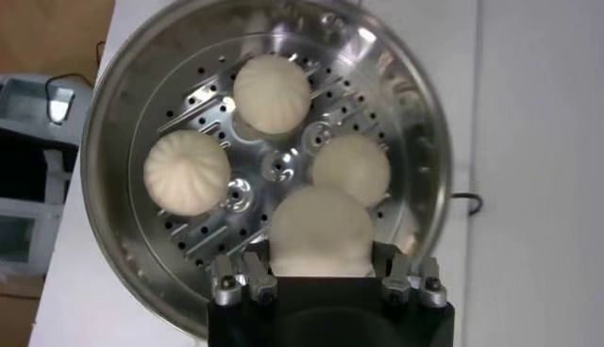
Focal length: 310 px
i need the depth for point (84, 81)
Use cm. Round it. 95
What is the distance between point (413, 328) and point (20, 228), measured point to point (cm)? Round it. 108
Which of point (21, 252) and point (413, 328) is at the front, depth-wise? point (413, 328)
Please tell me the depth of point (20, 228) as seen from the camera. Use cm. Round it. 83
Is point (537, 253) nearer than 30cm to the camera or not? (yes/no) no
